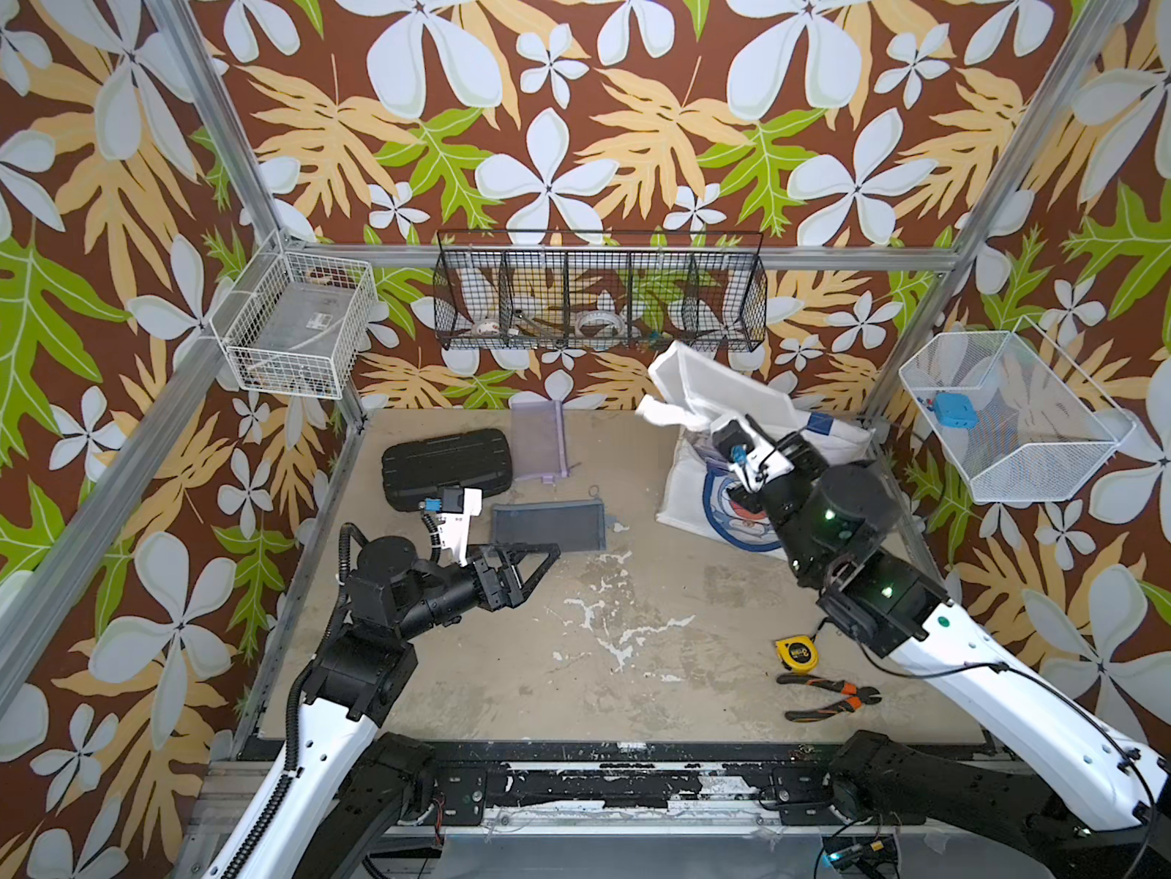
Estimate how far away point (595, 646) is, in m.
0.899
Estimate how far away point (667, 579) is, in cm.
97.5
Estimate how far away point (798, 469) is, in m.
0.571
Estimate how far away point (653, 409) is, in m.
0.568
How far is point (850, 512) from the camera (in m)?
0.453
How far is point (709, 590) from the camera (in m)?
0.969
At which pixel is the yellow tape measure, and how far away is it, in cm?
(796, 653), 86.5 cm
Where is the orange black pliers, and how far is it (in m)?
(853, 696), 0.840 m
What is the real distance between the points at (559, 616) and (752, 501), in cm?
45.5
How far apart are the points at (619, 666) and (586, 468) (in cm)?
41.7
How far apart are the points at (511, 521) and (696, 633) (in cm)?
40.8
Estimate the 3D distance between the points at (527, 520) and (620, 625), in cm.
28.4
